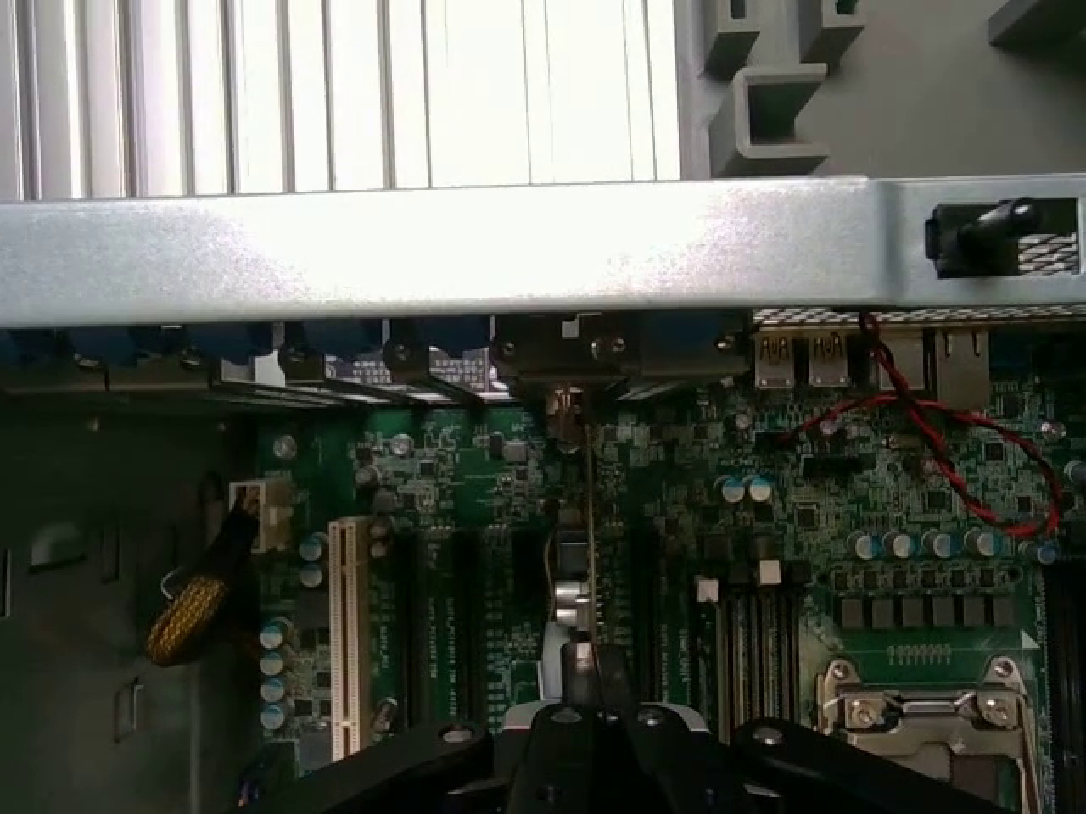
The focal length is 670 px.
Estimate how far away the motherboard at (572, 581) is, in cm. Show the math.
Real span ≈ 27.7 cm
Endpoints: (257, 565), (1045, 605)
Span in pixels = √((1045 - 257)² + (605 - 565)²) = 789 px
Depth = focal length × real span / span in pixels = 670 × 27.7 / 789 = 23.5 cm
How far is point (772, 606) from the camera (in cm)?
23.0
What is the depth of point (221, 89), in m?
0.262
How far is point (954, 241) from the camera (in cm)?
8.5
